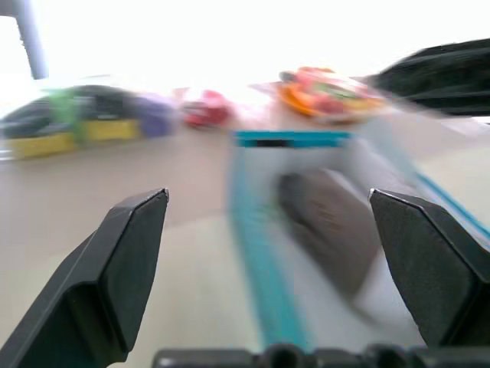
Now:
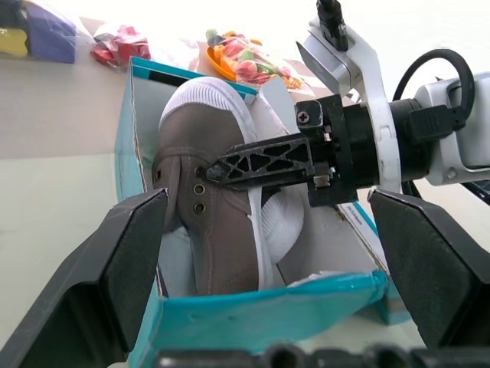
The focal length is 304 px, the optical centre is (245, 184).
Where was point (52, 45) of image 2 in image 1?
[153, 124]
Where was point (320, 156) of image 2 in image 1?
hidden
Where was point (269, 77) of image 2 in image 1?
[350, 104]
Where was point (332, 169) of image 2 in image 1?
hidden
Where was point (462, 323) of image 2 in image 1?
on the gripper
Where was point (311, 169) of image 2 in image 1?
hidden
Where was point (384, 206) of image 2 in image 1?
on the gripper
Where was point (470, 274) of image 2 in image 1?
on the gripper
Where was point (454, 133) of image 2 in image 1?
out of view
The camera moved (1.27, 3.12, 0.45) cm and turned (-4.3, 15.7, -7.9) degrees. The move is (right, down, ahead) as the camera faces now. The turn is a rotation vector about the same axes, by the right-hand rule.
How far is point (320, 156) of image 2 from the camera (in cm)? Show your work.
Same point in image 1: hidden, so can't triangulate
Depth by eye ≈ 17.1 cm
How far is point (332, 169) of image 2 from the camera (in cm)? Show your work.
Same point in image 1: hidden, so can't triangulate
Depth by eye ≈ 17.1 cm
